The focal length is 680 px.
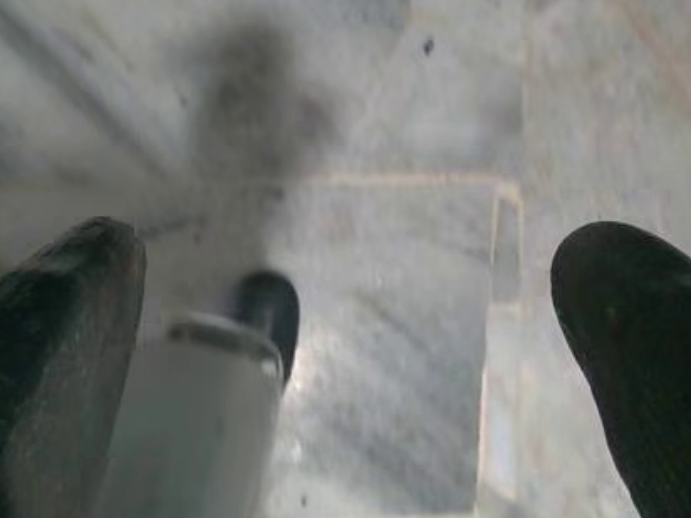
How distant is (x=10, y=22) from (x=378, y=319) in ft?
1.467

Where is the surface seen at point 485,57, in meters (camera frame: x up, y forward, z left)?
(0.196, 0.659, -0.135)

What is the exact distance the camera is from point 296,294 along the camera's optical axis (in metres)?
0.641

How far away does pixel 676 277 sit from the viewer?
82 millimetres

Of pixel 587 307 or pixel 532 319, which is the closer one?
pixel 587 307

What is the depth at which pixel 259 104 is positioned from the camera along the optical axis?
2.079ft

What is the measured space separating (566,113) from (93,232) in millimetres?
646

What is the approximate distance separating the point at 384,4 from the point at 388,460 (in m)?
0.434

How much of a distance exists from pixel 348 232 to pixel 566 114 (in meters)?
0.242

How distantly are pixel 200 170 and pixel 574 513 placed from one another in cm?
48.1

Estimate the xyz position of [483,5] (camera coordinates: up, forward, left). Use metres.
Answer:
(0.247, 0.658, -0.134)

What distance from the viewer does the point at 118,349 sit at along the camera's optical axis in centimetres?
8.7

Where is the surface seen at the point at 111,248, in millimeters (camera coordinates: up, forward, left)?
(1, 87, 31)

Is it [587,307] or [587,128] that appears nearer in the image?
[587,307]

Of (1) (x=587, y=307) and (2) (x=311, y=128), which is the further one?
(2) (x=311, y=128)

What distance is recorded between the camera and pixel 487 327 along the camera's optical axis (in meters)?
0.664

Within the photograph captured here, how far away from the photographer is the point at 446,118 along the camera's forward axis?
0.655 m

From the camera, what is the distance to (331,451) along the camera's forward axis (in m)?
0.652

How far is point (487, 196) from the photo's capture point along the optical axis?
66.1 centimetres

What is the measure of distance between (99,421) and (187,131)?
0.575 meters

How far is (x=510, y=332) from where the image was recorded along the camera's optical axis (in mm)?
667
